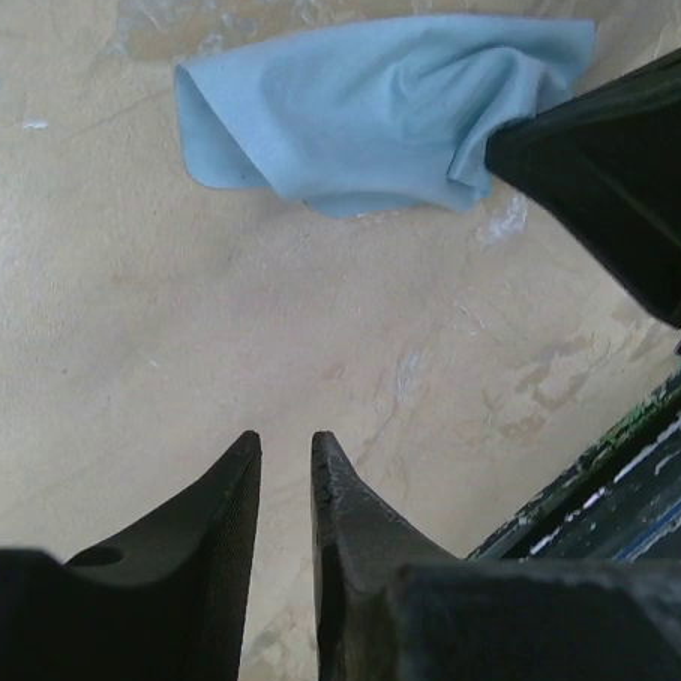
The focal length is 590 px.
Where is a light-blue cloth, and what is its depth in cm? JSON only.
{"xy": [357, 117], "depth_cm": 17.6}
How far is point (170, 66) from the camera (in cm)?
15.9
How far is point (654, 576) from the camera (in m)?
0.03
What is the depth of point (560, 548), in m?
0.32
